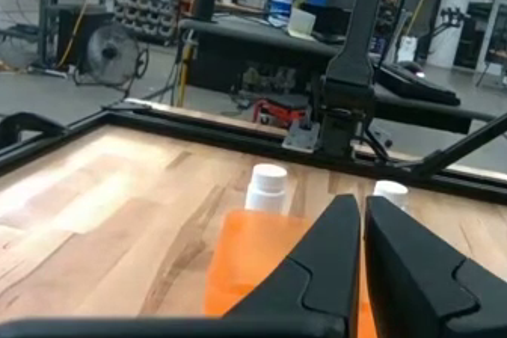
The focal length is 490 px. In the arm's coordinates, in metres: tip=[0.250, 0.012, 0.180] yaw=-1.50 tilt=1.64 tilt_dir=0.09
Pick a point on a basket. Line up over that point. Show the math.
Basket: pixel (234, 266)
Going straight down, the gripper lands: below the picture
Offset right in the picture ≈ -0.044 m
Offset up in the picture ≈ 0.232 m
Picture right, in the arm's axes = (cos(yaw), sin(yaw)) = (cos(-1.50), sin(-1.50)) = (0.071, -0.997)
Picture up, in the arm's axes = (-sin(yaw), cos(yaw)) = (0.997, 0.071)
Move = offset right · picture right + offset up · picture up = -0.044 · (0.071, -0.997) + 0.232 · (0.997, 0.071) = (0.228, 0.060) m
Target = tip + move = (0.250, 0.012) + (0.228, 0.060) = (0.478, 0.072) m
Distance to move = √(0.228² + 0.060²) = 0.236 m
Lined up already (within 0.02 m)? 0.236 ≥ 0.02, so no
